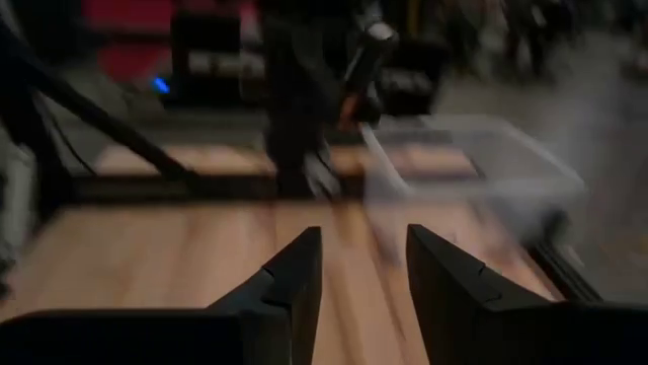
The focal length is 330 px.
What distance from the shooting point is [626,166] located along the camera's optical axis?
2.50 metres

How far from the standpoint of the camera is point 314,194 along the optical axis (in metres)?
0.57

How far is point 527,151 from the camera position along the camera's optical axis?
49.0 centimetres

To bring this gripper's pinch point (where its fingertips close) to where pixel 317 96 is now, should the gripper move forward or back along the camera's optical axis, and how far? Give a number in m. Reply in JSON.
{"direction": "forward", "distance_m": 0.085}

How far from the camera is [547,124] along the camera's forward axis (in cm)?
303.7

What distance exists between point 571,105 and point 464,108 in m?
1.30

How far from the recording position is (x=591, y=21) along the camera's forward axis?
3.87 m

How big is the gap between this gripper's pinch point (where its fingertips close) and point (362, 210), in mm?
456

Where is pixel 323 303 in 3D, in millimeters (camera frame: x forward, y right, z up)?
(408, -4, -148)

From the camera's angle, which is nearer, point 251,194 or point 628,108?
point 251,194

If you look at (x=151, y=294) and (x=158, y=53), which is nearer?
(x=151, y=294)

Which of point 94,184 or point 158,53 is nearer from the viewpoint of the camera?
point 94,184

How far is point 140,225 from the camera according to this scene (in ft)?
1.63

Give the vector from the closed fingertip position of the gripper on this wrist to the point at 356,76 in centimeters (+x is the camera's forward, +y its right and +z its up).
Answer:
(9.3, 0.8, 8.5)

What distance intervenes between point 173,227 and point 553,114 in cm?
378.4

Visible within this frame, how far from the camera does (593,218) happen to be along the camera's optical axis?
6.508ft

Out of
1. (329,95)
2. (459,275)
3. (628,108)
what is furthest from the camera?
(628,108)

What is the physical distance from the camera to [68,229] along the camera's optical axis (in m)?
0.48

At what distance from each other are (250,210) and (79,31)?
231.1 cm

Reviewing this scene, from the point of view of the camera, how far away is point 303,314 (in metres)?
0.07

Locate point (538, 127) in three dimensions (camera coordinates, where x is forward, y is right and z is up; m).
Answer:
(2.962, 1.921, 0.518)

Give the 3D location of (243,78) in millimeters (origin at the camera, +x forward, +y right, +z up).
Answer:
(219, -56, 71)

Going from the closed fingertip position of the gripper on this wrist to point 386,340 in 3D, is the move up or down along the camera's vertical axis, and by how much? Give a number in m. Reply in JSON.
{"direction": "down", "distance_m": 0.160}

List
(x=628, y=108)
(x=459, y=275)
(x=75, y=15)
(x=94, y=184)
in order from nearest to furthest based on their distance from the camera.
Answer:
(x=459, y=275) → (x=94, y=184) → (x=75, y=15) → (x=628, y=108)

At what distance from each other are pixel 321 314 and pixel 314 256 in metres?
0.34

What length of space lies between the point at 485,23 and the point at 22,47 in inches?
180.18

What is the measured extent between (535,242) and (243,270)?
17.36 inches
